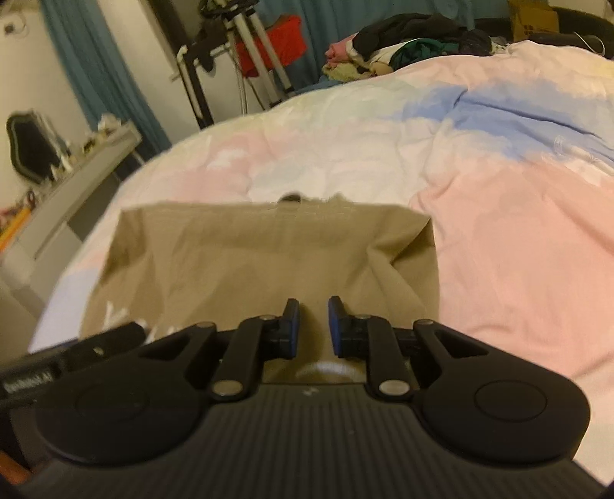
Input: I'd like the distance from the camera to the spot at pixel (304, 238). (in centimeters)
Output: 15.9
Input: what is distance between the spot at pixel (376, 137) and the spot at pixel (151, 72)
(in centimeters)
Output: 184.3
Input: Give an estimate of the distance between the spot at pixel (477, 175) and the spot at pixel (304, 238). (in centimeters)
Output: 18.5
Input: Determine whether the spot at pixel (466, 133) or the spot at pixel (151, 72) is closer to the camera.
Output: spot at pixel (466, 133)
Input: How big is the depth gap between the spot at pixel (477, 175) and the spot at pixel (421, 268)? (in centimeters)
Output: 8.9
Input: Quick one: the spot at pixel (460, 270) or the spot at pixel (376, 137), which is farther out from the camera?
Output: spot at pixel (376, 137)
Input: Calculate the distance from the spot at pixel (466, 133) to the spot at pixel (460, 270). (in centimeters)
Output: 19.3
